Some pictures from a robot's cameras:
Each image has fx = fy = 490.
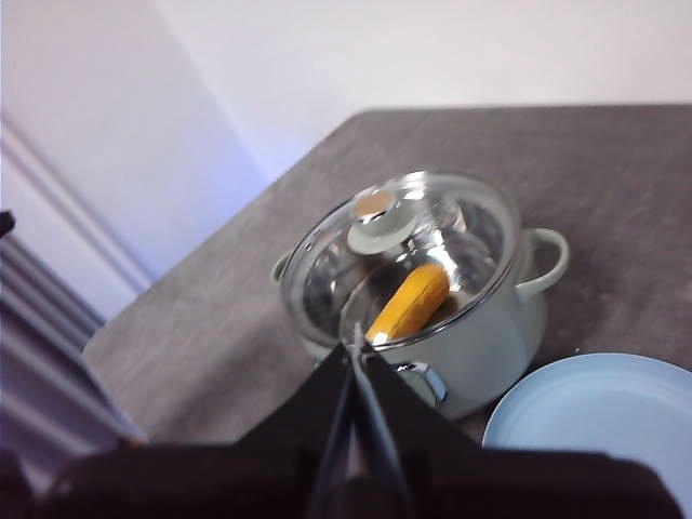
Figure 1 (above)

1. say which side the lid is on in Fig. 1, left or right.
right
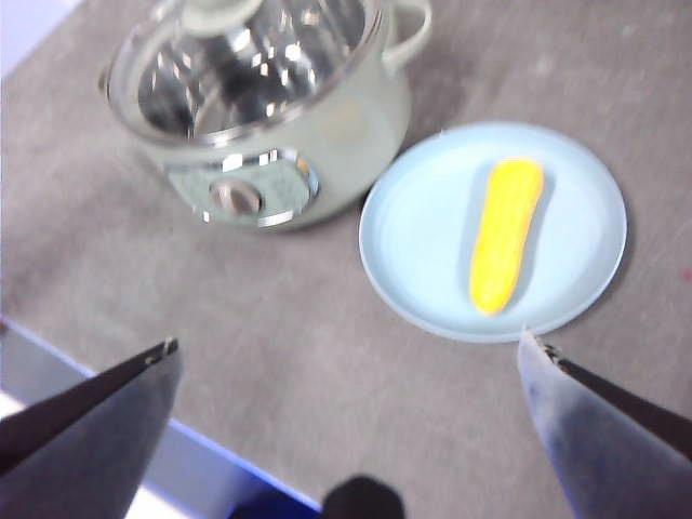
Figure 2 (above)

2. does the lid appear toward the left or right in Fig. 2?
left
